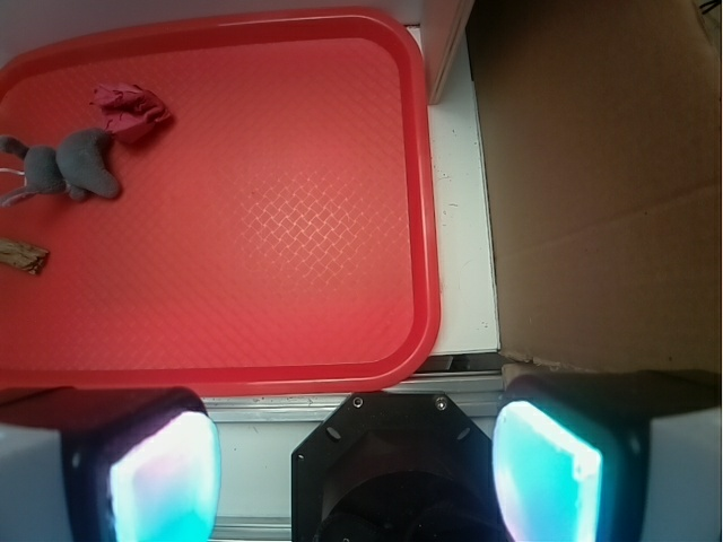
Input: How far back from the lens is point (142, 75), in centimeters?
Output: Roughly 30.5 cm from the viewpoint.
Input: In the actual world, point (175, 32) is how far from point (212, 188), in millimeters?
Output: Best guess: 138 mm.
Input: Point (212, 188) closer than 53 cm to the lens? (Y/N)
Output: Y
